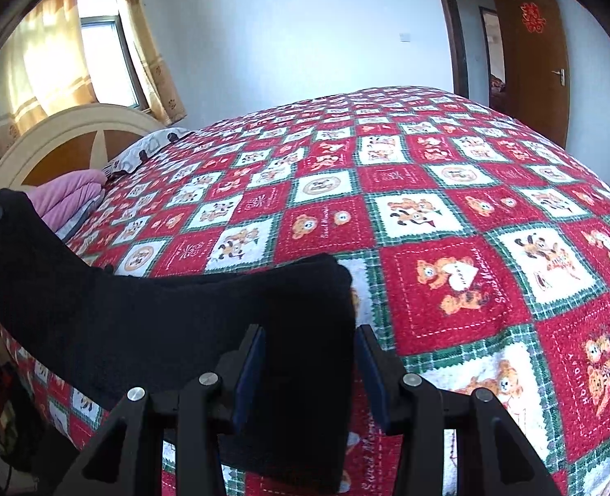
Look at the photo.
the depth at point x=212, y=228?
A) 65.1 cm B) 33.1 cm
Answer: B) 33.1 cm
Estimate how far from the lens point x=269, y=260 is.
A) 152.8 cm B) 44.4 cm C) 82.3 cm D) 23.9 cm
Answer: D) 23.9 cm
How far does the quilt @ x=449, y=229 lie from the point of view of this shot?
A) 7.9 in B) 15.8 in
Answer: A) 7.9 in
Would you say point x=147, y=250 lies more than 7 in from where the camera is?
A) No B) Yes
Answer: B) Yes
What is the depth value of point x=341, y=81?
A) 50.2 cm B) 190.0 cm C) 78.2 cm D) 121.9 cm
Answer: B) 190.0 cm
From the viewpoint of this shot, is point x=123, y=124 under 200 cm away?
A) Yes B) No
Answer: A) Yes
